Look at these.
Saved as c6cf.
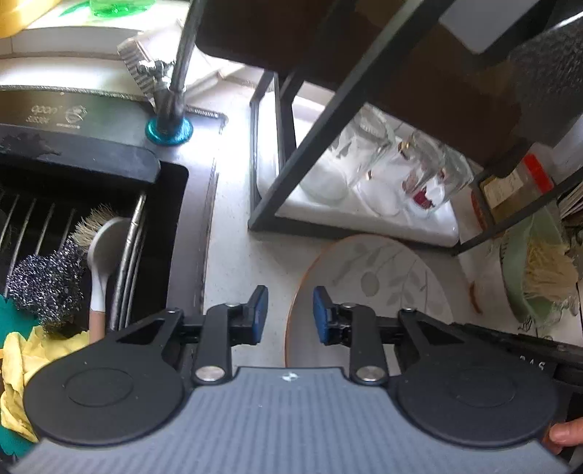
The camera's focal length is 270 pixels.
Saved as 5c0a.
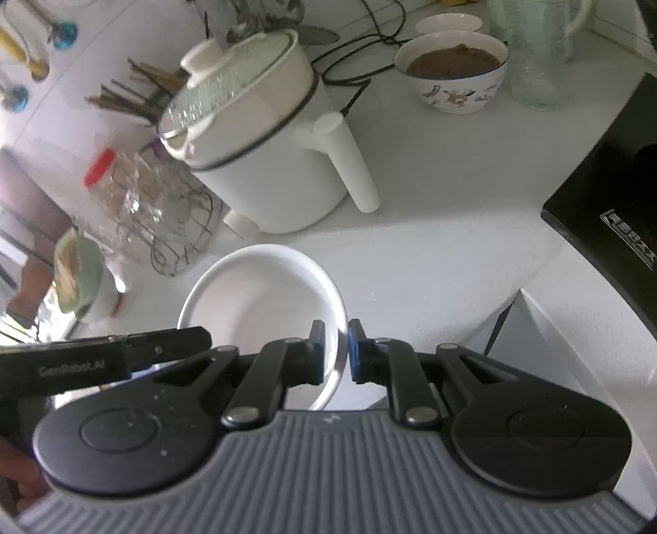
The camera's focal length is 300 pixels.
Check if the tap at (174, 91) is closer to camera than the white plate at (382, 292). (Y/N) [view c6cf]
Y

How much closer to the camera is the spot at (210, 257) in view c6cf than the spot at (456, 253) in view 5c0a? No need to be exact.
3 inches

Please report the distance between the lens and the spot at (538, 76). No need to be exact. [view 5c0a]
11 inches

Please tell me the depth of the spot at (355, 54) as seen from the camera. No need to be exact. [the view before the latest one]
7 inches

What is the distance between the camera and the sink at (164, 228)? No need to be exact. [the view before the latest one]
8 inches

